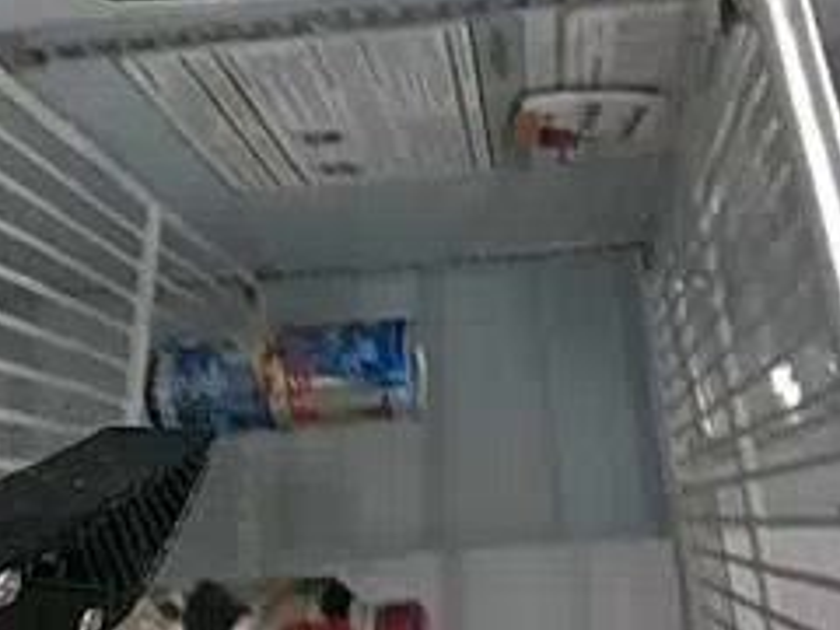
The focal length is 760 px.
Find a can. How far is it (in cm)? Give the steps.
Position in the image: (344, 379)
Edge pixels: (266, 377), (420, 367)
Apparent size = √((420 − 266)² + (377 − 367)²) = 154 px
True size ≈ 7.4 cm
Distance = focal length × true size / apparent size = 760 × 7.4 / 154 = 36.5 cm
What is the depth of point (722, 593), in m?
0.37
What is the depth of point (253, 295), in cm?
53.5
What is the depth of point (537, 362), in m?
0.53
